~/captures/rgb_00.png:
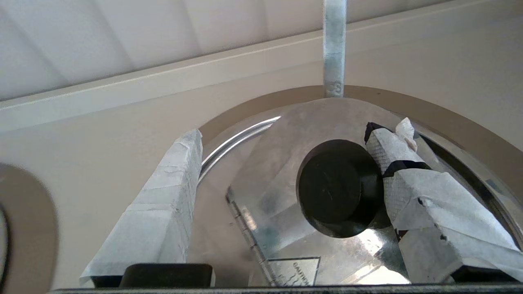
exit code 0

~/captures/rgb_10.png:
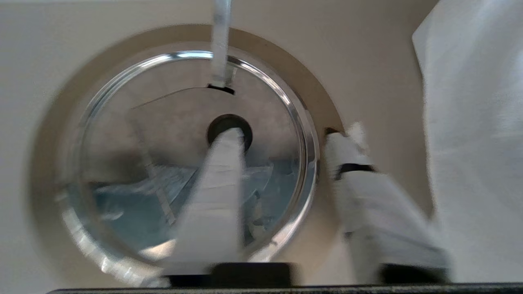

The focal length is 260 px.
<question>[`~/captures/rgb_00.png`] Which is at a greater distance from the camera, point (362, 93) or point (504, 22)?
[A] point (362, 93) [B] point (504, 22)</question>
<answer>[B] point (504, 22)</answer>
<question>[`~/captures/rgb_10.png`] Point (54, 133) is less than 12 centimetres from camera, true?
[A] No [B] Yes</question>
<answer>[A] No</answer>
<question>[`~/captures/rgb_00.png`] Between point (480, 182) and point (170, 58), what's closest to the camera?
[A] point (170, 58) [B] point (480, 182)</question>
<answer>[B] point (480, 182)</answer>
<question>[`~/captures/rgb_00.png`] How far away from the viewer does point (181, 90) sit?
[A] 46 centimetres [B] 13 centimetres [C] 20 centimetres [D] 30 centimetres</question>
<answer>[D] 30 centimetres</answer>
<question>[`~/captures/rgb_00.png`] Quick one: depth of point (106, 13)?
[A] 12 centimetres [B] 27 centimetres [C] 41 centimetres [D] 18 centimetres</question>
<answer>[B] 27 centimetres</answer>
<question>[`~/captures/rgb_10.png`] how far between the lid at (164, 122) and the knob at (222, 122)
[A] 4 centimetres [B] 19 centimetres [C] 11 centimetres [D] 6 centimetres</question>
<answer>[D] 6 centimetres</answer>
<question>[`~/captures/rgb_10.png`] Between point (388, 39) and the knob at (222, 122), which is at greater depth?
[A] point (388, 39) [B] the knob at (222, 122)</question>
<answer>[A] point (388, 39)</answer>
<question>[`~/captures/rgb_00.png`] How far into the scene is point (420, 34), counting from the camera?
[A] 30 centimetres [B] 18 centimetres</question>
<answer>[A] 30 centimetres</answer>
